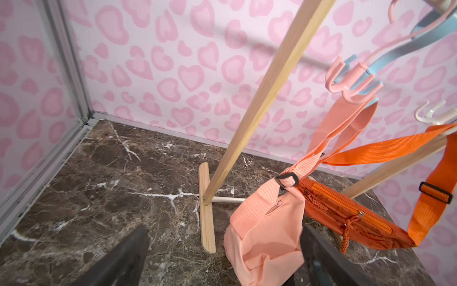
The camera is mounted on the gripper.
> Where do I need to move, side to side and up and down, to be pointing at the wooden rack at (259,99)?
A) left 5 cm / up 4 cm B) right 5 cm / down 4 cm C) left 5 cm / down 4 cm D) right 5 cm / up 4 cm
D
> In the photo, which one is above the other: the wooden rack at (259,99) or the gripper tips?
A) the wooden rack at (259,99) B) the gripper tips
A
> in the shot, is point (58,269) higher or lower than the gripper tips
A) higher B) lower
B
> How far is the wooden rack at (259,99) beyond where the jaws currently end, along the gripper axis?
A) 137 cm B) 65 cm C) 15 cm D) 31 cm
C
